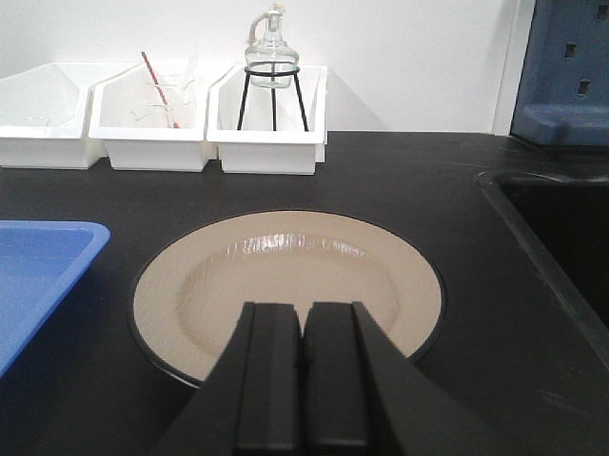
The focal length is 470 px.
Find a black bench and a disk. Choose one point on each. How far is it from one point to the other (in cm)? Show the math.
Black bench: pixel (476, 191), depth ≈ 59.9 cm
Disk: pixel (285, 260), depth ≈ 41.0 cm
Difference in the image plane ≈ 24.4 cm
Depth difference = 59.9 - 41.0 = 18.9 cm
Total distance = √(difference in the image plane² + depth difference²) = √(24.4² + 18.9²) = 30.9 cm
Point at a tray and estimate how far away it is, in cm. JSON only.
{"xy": [39, 271], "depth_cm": 43.9}
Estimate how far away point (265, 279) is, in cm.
38.7
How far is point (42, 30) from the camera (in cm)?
77.4
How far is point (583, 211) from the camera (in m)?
0.558
